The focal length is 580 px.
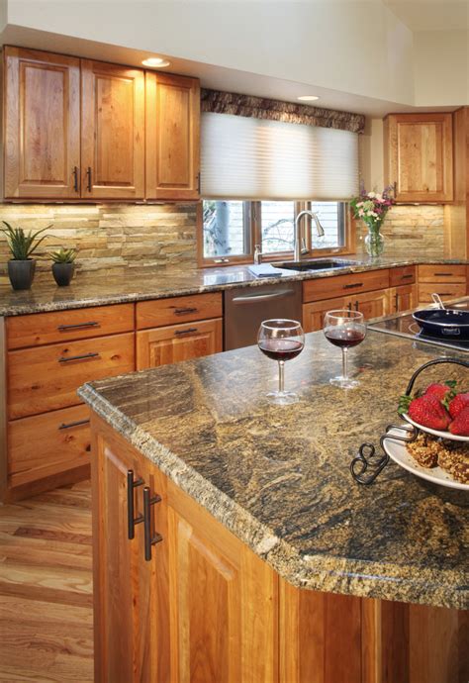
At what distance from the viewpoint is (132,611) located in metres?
1.24

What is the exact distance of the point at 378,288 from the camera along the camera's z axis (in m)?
4.58

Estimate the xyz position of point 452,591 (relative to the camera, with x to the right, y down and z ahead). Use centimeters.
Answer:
(26, 30, 69)

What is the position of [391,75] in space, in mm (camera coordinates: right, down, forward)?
(1243, -2105, 4617)

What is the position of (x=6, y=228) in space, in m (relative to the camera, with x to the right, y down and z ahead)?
(-1.28, -0.63, 3.26)

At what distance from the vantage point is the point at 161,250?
4.02 meters

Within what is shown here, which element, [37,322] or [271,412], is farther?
[37,322]

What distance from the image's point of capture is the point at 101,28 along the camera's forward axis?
2.92 m

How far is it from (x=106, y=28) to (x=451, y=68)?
10.7 feet

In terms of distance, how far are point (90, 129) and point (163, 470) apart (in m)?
2.61

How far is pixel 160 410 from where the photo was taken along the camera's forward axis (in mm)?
1295

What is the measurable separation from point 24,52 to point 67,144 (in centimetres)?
46

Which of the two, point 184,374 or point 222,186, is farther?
point 222,186

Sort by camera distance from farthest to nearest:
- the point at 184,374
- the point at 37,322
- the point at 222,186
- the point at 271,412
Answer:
1. the point at 222,186
2. the point at 37,322
3. the point at 184,374
4. the point at 271,412

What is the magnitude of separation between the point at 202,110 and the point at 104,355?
6.54 feet

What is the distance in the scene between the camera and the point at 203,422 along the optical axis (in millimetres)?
1226

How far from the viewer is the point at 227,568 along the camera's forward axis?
3.04 ft

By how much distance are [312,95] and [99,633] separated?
393cm

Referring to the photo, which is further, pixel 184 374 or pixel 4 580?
pixel 4 580

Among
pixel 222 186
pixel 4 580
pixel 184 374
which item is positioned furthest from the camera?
pixel 222 186

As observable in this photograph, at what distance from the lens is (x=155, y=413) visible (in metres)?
1.28

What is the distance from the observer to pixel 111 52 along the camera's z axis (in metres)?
3.07

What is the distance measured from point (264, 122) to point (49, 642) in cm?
377
